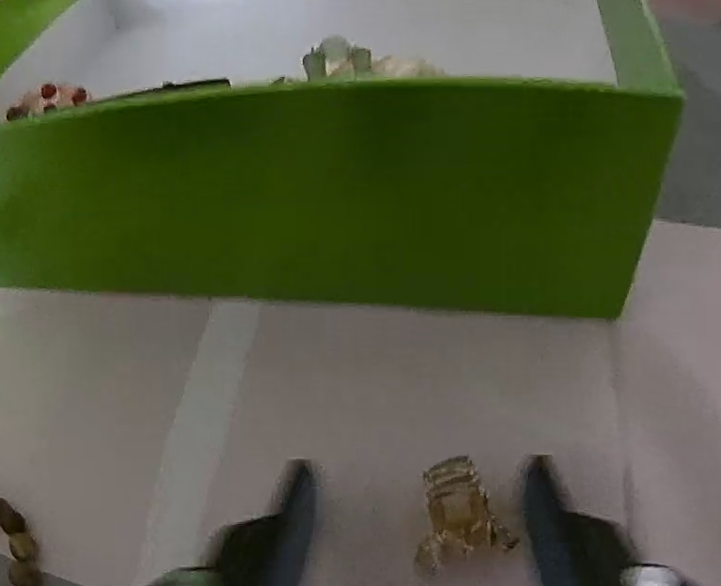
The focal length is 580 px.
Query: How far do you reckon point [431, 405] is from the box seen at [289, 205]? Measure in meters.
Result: 0.060
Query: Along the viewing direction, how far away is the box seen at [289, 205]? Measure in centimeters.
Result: 13.3
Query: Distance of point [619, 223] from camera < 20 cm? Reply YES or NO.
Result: YES
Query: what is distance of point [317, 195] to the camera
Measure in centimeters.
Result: 12.9
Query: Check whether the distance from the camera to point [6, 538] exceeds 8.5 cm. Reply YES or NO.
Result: YES
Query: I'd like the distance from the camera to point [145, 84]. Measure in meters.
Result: 0.264
